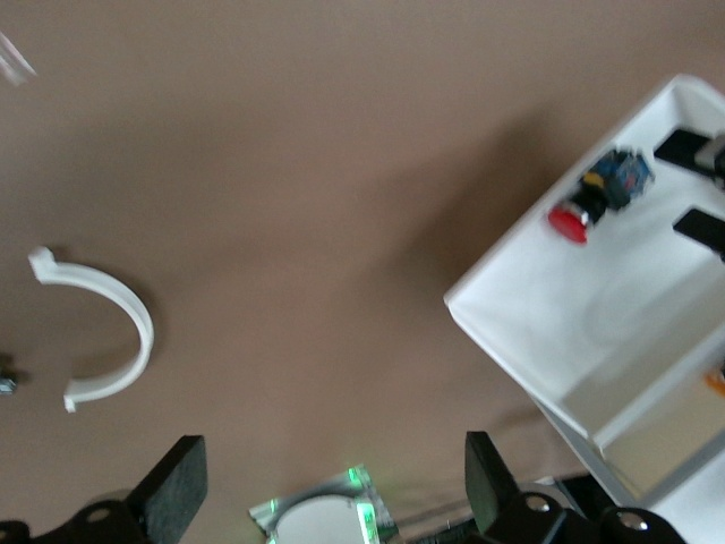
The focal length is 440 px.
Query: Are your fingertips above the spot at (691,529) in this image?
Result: Yes.
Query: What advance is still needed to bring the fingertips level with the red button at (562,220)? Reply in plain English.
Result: Something like 22.0 cm.
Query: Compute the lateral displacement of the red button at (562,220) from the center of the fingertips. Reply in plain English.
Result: 17.9 cm to the right, more or less.
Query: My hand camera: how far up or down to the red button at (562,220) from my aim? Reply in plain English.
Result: Roughly 9.2 cm up.
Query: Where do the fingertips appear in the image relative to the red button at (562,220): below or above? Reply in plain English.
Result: In the image, the fingertips are below the red button at (562,220).
